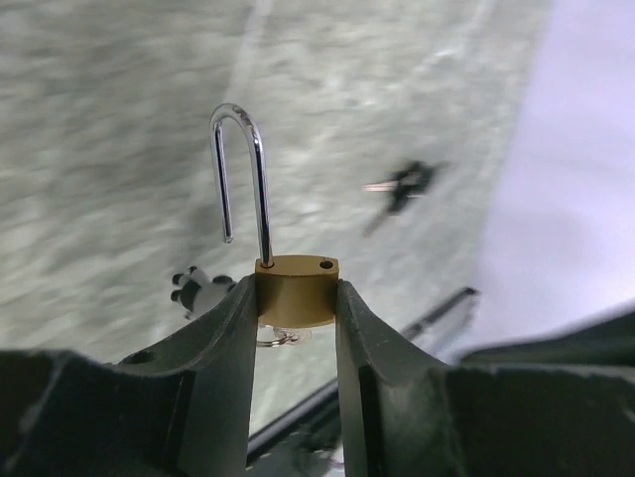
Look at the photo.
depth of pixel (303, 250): 11.8 in
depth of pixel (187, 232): 8.7 in
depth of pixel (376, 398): 2.4 in
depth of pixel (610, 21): 17.4 in
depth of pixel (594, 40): 17.9 in
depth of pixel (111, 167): 7.1 in
